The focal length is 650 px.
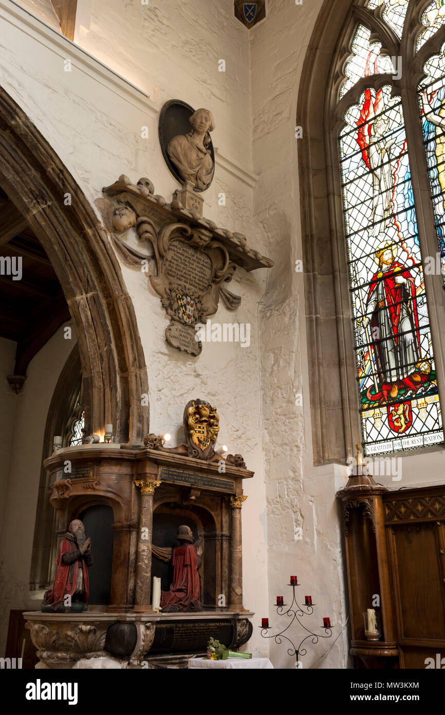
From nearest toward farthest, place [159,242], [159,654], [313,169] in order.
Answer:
[159,654] → [159,242] → [313,169]

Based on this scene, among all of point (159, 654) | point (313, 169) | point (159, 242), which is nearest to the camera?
point (159, 654)

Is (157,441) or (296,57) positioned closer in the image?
(157,441)

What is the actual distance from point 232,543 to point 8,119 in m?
4.85

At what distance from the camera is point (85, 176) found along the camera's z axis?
684 centimetres

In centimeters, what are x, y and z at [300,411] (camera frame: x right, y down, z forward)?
(95, 66, 789)

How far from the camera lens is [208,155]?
8.52 meters

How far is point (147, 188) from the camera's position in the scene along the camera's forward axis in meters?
7.09

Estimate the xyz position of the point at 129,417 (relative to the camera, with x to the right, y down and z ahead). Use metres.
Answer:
(-0.93, 0.61, 6.53)

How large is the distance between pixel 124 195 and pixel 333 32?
446 centimetres

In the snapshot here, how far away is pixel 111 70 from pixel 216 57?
2.67 m

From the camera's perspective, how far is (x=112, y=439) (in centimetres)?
639

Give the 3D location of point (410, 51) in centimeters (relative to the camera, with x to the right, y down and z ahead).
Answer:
(243, -394, 837)

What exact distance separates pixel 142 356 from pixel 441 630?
395 centimetres

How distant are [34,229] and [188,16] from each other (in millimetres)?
4567

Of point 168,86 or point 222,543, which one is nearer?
point 222,543

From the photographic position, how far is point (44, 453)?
415 inches

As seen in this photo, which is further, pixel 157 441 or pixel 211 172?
pixel 211 172

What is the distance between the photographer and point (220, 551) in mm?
6867

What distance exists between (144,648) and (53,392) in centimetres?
593

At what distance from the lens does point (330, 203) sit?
8664mm

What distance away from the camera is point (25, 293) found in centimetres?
1141

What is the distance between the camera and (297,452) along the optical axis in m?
7.74
